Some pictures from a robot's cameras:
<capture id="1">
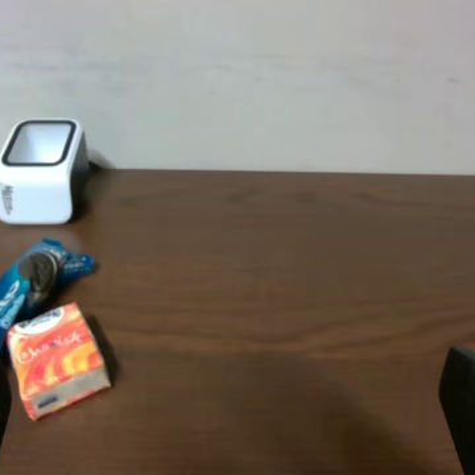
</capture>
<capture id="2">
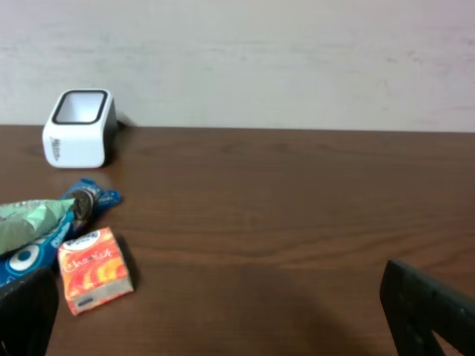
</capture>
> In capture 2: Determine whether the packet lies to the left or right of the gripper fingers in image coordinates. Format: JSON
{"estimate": "left"}
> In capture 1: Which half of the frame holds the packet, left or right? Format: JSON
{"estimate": "left"}
